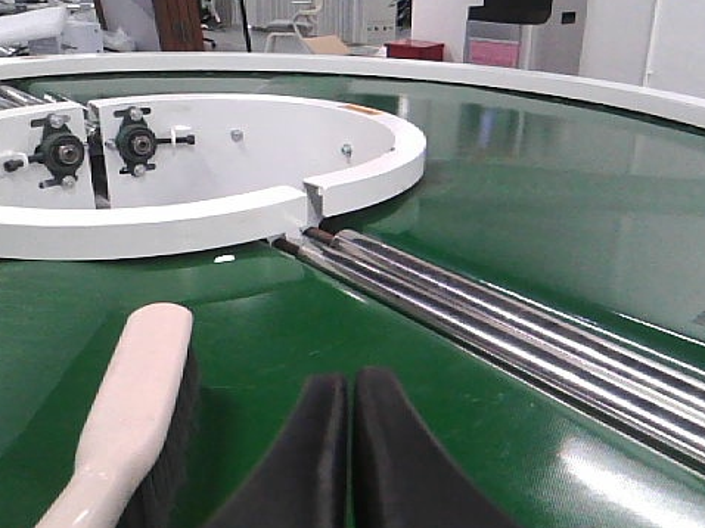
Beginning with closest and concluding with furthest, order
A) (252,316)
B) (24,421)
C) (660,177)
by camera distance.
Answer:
(24,421) → (252,316) → (660,177)

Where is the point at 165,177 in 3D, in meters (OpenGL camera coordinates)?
(-0.295, 0.137, -1.152)

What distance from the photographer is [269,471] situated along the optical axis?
3.43 inches

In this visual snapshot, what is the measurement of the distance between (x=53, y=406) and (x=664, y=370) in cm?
38.0

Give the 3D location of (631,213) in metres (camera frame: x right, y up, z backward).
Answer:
(0.296, 0.054, -0.777)

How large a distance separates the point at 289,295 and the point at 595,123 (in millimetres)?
805

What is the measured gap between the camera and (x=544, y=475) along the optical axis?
0.382 meters

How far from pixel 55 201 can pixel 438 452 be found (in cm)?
106.2

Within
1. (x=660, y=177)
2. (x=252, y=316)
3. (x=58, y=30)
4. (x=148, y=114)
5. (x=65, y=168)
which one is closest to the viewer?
(x=252, y=316)

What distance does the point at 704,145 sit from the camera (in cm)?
104.9

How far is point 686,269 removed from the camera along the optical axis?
64.1cm

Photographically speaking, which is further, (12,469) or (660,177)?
(660,177)

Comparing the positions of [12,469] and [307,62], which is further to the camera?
[307,62]

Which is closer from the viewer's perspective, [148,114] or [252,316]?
[252,316]

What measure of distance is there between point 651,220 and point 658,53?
10.009ft

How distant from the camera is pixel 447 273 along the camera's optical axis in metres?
0.619

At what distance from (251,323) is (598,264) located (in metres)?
0.315

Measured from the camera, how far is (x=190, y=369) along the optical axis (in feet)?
1.315

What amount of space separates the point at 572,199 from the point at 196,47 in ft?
5.123

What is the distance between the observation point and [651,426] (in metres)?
0.423

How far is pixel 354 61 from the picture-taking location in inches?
65.17

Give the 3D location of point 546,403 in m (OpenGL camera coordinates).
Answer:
(0.116, -0.084, -0.443)

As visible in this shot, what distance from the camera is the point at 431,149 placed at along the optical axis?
102.5 centimetres
